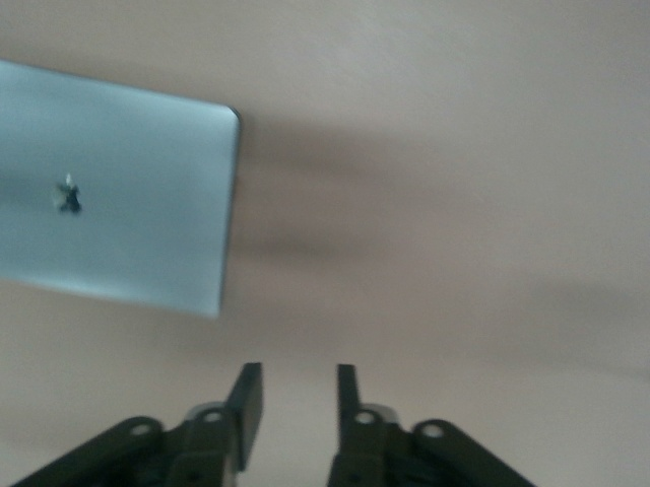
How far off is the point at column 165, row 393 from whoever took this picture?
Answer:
about 46.6 centimetres
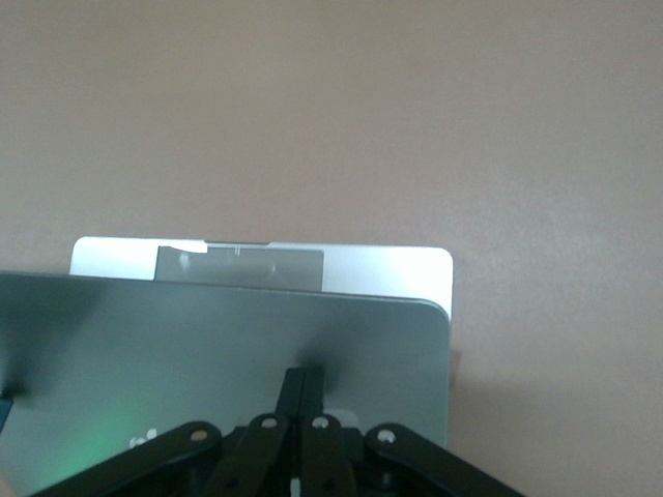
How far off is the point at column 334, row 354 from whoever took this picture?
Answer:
about 16.1 centimetres
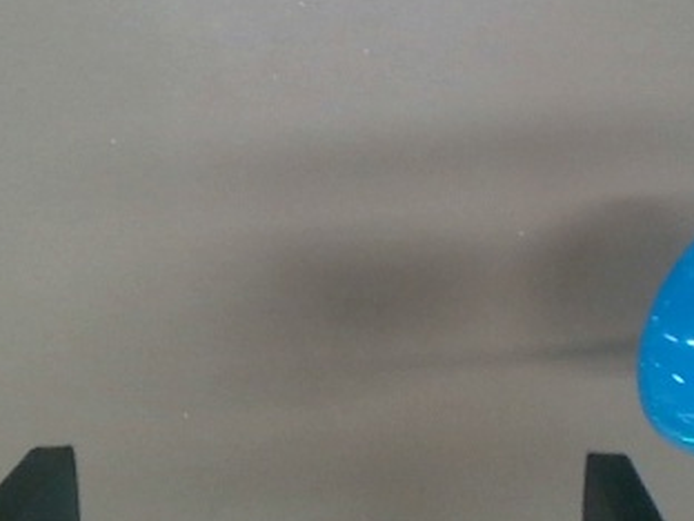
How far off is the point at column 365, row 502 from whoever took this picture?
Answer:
about 61.3 centimetres
